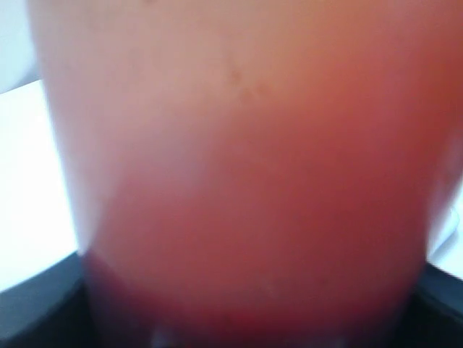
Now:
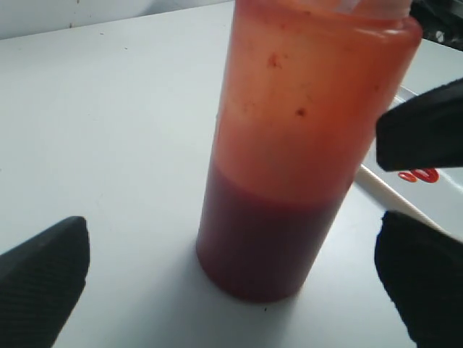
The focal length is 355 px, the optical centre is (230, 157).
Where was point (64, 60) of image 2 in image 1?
out of view
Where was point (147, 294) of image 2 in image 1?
out of view
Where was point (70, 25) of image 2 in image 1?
out of view
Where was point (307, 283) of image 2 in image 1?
out of view
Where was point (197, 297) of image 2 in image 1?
out of view
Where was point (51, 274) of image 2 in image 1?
out of view
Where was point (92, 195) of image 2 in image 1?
out of view
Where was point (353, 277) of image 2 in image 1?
out of view
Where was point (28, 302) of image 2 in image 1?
out of view
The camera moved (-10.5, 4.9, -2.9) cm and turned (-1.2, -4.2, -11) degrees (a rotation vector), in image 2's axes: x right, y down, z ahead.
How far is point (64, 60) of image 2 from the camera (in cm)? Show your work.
In image 1: out of view, so can't triangulate
Estimated depth ≈ 41.2 cm
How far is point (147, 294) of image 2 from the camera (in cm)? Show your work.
In image 1: out of view, so can't triangulate
Estimated depth ≈ 20.0 cm
